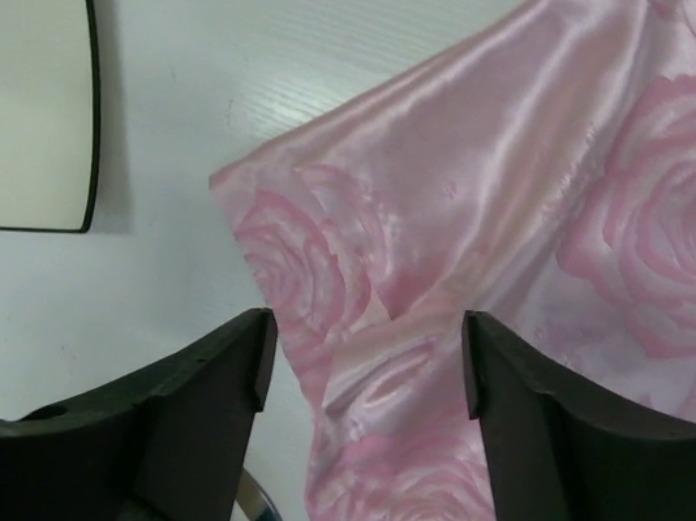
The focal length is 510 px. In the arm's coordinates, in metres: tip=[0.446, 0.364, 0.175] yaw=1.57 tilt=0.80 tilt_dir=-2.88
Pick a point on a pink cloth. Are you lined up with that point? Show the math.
Pink cloth: at (565, 177)
Going straight down, the gripper lands at: (445, 263)
Gap right in the image ≈ 0.061 m
Gap up in the image ≈ 0.047 m
Image right, in the arm's axes = (cos(yaw), sin(yaw)) = (cos(1.57), sin(1.57)) = (0.001, 1.000)
Image up, in the arm's axes = (-sin(yaw), cos(yaw)) = (-1.000, 0.001)
Move = gap right × image right + gap up × image up = 0.061 × (0.001, 1.000) + 0.047 × (-1.000, 0.001) = (-0.047, 0.061) m
Goal = tip + move = (0.446, 0.364) + (-0.047, 0.061) = (0.399, 0.425) m
Length of the move = √((-0.047)² + 0.061²) = 0.077 m
Lined up (within 0.02 m)? 0.077 ≥ 0.02, so no
